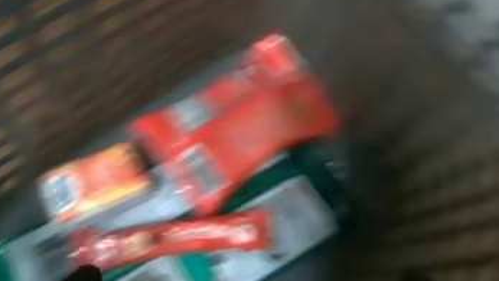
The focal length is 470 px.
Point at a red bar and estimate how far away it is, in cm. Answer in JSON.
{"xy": [170, 242], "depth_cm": 37.4}
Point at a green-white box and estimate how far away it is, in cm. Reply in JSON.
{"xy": [283, 228], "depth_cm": 41.0}
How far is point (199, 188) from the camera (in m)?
0.391
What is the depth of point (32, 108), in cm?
31.8
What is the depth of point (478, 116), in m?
0.342
